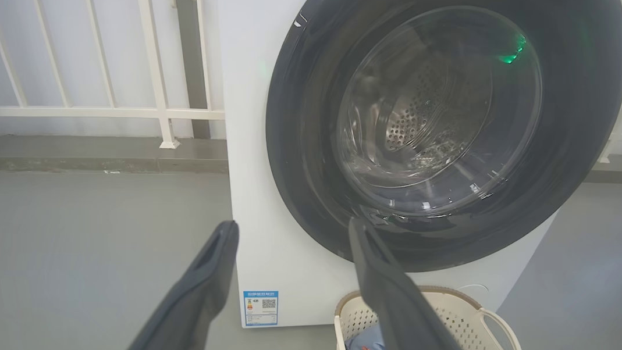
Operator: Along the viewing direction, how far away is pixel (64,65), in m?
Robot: 0.885
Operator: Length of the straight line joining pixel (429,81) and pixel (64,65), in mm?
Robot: 1110
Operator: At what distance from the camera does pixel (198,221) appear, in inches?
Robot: 32.3
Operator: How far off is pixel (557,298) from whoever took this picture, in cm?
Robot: 72.3
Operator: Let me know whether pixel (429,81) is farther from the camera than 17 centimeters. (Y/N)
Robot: Y.
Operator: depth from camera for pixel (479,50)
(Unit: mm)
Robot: 383
